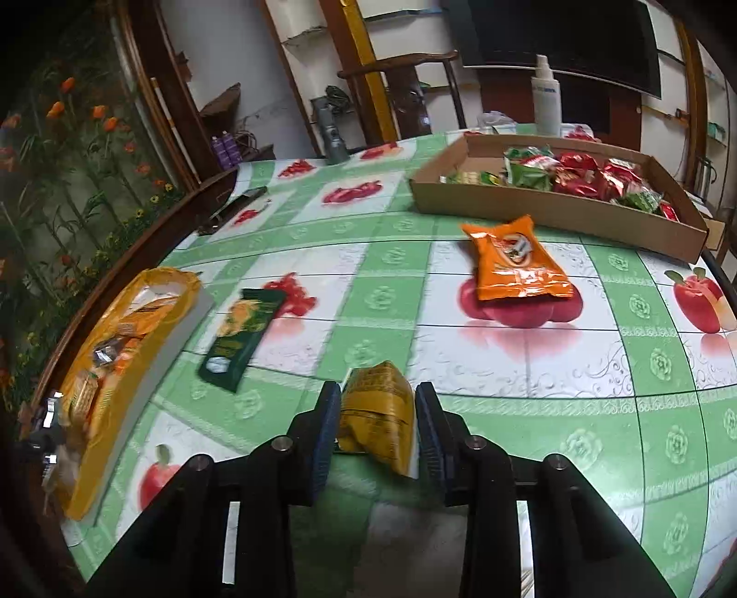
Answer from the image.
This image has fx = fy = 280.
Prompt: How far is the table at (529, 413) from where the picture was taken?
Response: Depth: 121 millimetres.

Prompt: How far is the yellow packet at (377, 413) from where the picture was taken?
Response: Depth: 105 millimetres.

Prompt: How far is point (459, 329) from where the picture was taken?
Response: Depth: 167 millimetres.

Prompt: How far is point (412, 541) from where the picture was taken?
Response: Depth: 94 millimetres.

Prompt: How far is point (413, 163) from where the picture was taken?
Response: Depth: 402 millimetres.

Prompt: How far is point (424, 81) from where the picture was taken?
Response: Depth: 1091 millimetres.

